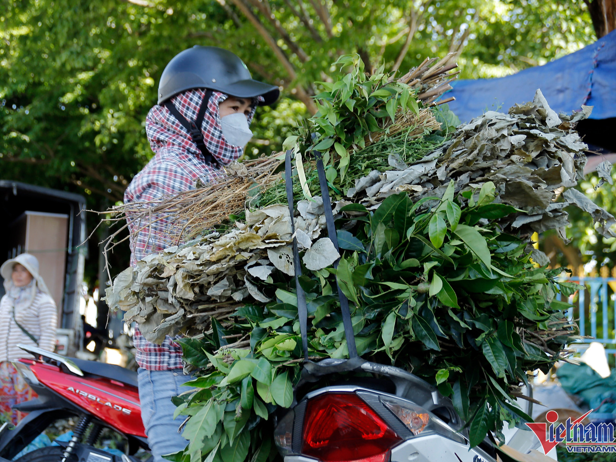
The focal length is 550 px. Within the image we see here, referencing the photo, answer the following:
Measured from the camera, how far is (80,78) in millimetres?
9478

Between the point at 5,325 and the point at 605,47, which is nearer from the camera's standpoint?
the point at 605,47

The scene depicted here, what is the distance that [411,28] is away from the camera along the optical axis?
6.91 metres

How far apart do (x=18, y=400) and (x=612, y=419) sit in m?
4.86

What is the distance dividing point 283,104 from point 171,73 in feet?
24.2

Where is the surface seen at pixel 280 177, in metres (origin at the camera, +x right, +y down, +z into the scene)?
(-0.09, -0.17, 1.75)

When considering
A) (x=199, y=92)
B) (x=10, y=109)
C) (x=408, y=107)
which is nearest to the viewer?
(x=408, y=107)

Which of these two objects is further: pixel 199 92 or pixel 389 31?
pixel 389 31

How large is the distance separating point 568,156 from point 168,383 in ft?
4.89

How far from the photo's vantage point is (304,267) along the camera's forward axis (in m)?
1.54

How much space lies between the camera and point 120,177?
1237cm

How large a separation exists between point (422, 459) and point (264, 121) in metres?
8.58

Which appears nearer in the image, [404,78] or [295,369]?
[295,369]

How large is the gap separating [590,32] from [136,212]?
821 cm

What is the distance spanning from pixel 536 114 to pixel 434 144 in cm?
30

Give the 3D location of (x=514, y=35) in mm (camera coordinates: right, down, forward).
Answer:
(3330, -3157, 8851)

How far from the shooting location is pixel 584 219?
10538mm

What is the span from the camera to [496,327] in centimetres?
140

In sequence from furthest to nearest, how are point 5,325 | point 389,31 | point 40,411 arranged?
point 389,31, point 5,325, point 40,411

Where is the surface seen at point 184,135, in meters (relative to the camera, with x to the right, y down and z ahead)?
(-0.52, -0.40, 2.28)

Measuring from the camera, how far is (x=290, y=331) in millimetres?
1491

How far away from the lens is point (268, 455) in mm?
1557

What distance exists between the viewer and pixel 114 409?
267 cm
